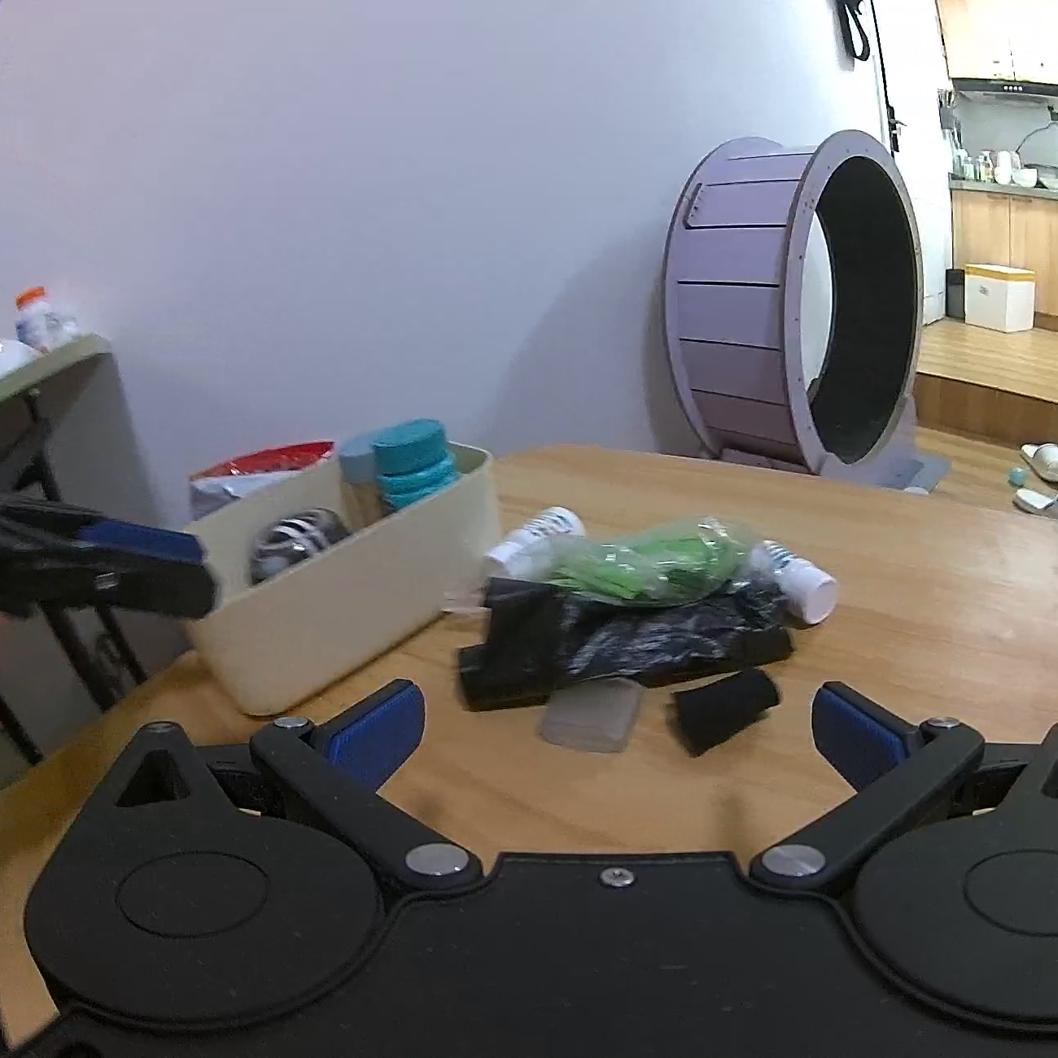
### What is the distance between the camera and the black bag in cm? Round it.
26 cm

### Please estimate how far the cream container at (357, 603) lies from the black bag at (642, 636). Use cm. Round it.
14 cm

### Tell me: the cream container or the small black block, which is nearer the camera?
the small black block

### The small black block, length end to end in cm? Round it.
4 cm

